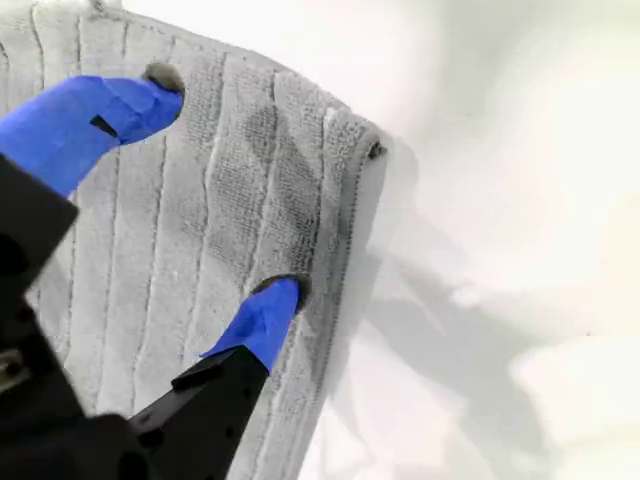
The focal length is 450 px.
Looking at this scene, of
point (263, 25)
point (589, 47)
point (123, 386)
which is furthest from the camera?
point (123, 386)

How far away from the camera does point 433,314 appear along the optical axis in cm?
14.7

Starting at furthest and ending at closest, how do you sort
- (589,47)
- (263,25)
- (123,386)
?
(123,386)
(263,25)
(589,47)

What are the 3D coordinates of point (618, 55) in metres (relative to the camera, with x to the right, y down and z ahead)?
(0.071, -0.045, 0.109)

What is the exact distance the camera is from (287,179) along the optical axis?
0.486 ft

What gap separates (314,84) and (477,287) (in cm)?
8.1

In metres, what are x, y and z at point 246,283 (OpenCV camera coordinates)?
(-0.029, 0.017, 0.170)

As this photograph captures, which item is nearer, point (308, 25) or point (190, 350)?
point (308, 25)

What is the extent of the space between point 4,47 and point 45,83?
26 mm

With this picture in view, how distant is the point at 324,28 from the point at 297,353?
11.4 centimetres

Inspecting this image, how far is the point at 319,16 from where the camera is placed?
13.9cm

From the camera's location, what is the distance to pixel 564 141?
119mm

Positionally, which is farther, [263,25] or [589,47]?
[263,25]

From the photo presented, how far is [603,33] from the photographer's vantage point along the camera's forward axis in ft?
0.36

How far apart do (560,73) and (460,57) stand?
26 millimetres

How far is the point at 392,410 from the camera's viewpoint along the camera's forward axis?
0.16 metres

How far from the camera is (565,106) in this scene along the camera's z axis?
4.62 inches

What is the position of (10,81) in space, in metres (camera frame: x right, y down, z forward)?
(-0.133, -0.067, 0.192)

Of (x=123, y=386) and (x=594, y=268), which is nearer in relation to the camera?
(x=594, y=268)

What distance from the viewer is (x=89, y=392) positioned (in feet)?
0.75

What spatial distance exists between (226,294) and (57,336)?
122 mm

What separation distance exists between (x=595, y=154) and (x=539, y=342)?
0.06 m

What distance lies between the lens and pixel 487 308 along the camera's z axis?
0.14 metres
